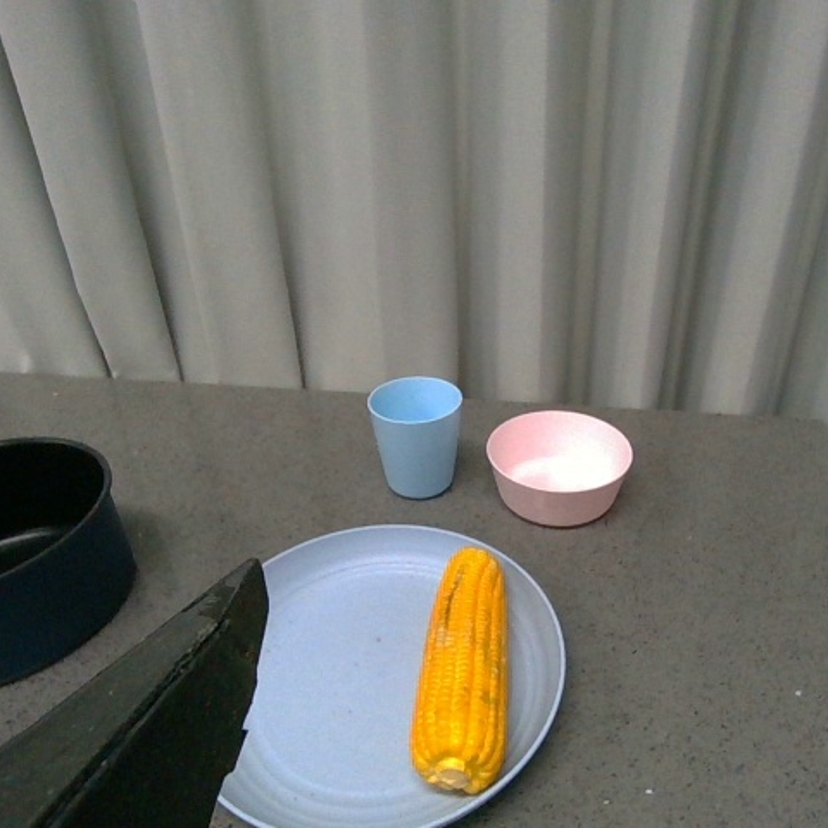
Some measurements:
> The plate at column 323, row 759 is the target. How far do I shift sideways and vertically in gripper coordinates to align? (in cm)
left by 9.2, down by 27.2
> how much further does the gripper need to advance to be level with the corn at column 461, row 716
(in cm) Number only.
14.7
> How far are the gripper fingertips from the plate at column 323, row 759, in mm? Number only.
324
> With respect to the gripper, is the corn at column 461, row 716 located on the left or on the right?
left
